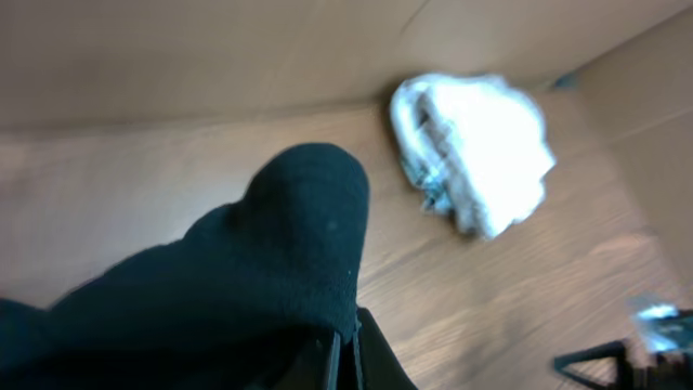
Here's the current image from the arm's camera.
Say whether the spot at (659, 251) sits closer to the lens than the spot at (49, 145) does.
Nope
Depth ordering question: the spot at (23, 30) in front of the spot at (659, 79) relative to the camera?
Yep
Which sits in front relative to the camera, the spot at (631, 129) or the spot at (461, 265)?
The spot at (461, 265)
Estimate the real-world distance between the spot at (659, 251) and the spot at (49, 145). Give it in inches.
47.2 in
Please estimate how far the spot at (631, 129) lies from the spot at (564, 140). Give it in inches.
6.0 in
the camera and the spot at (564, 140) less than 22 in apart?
Nope
